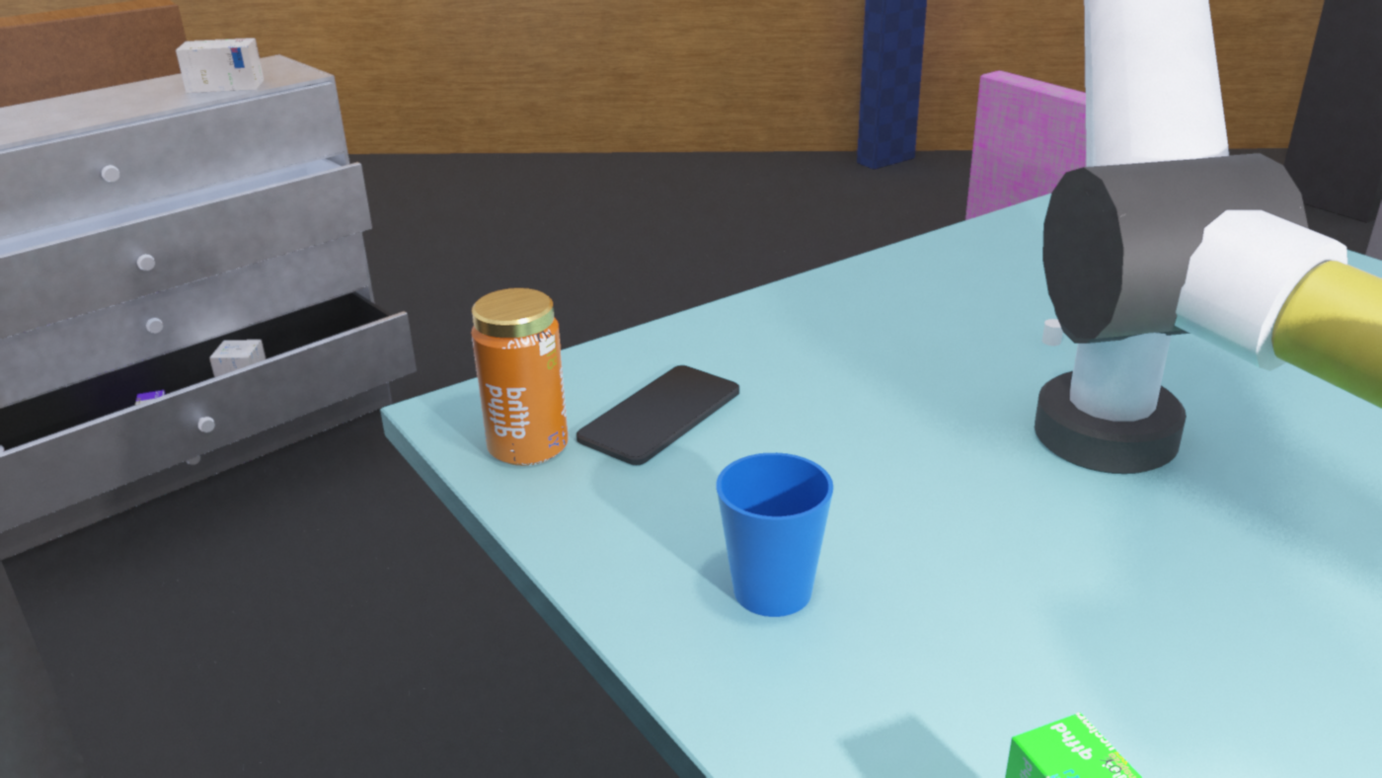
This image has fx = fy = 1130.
Depth reading at the cup at (774, 543)?
[A] 432 cm
[B] 234 cm
[C] 126 cm
[D] 68 cm
=> [D]
Along the viewing direction, how far away is point (626, 240)?
[A] 175 cm
[B] 629 cm
[C] 332 cm
=> [C]
please estimate depth for the cap at (1052, 333)
[A] 103 cm
[B] 339 cm
[C] 153 cm
[D] 227 cm
=> [A]
depth of the jar at (519, 376)
[A] 83 cm
[B] 47 cm
=> [A]
Give me the depth of the phone at (657, 415).
[A] 197 cm
[B] 93 cm
=> [B]
ok so point (156, 621) and point (1067, 268), which one is further away from the camera in this shot
[A] point (1067, 268)
[B] point (156, 621)
=> [B]
What's the depth to point (1175, 79)?
[A] 58 cm
[B] 106 cm
[C] 31 cm
=> [A]
What's the distance from my viewpoint to point (1159, 13)?
[A] 42 cm
[B] 61 cm
=> [B]
